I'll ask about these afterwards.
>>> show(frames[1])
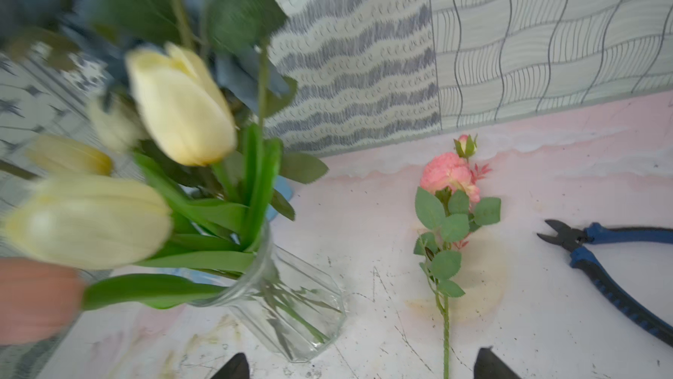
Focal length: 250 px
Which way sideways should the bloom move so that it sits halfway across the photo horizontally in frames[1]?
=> right
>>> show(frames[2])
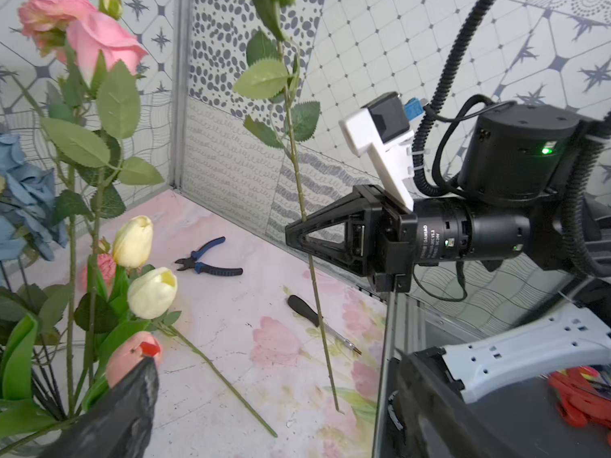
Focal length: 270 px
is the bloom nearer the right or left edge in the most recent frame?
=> left
